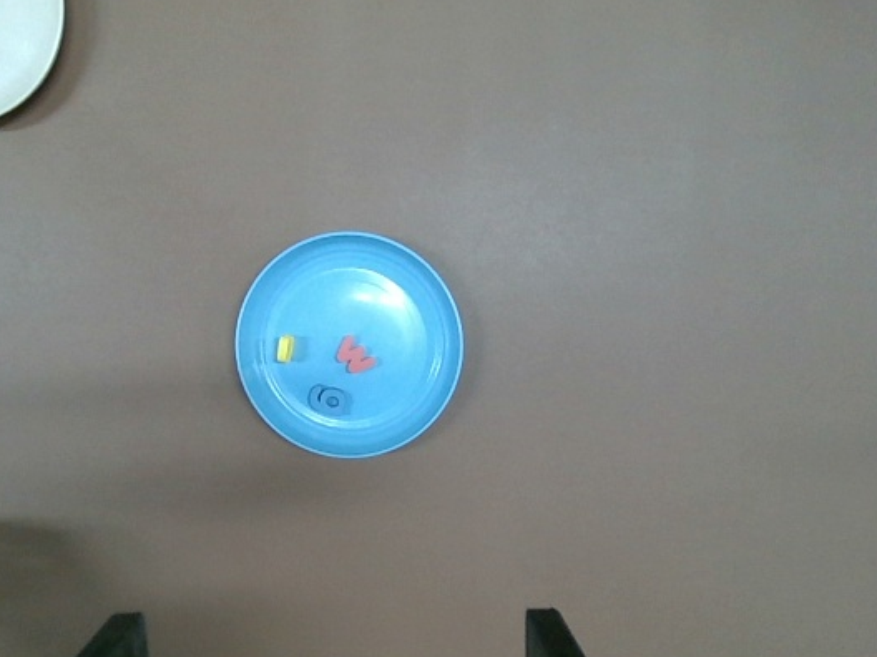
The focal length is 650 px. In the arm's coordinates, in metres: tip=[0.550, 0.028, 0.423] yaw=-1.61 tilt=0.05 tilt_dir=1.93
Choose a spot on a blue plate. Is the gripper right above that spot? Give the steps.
Blue plate: pixel (349, 326)
Going straight down, the gripper lands at: (387, 388)
Offset right in the image ≈ -0.033 m
Offset up in the image ≈ 0.056 m
Image right, in the arm's axes = (cos(yaw), sin(yaw)) = (cos(-1.61), sin(-1.61)) = (-0.039, -0.999)
Image up, in the arm's axes = (-sin(yaw), cos(yaw)) = (0.999, -0.039)
Move = offset right × image right + offset up × image up = -0.033 × (-0.039, -0.999) + 0.056 × (0.999, -0.039) = (0.057, 0.031) m
Target = tip + move = (0.550, 0.028) + (0.057, 0.031) = (0.607, 0.059) m
Length of the move = √(0.057² + 0.031²) = 0.065 m
Lined up (within 0.02 m)? 0.065 ≥ 0.02, so no
